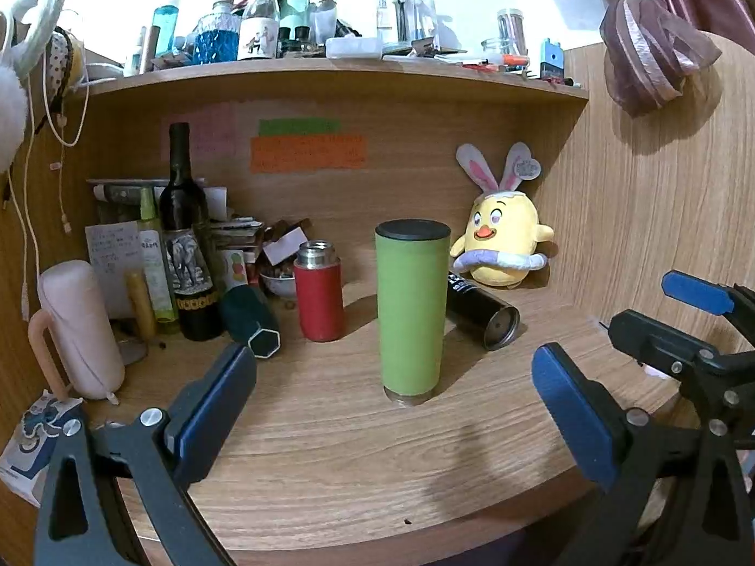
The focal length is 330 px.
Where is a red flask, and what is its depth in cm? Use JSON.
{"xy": [318, 300], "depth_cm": 40.4}
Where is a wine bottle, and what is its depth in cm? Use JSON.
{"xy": [186, 248], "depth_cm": 35.9}
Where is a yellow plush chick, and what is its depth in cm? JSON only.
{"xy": [501, 240], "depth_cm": 54.8}
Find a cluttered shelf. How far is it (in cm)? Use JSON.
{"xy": [341, 74], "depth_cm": 36.1}
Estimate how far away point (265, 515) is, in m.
0.18
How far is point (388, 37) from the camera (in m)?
0.49
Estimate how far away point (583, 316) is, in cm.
48.2
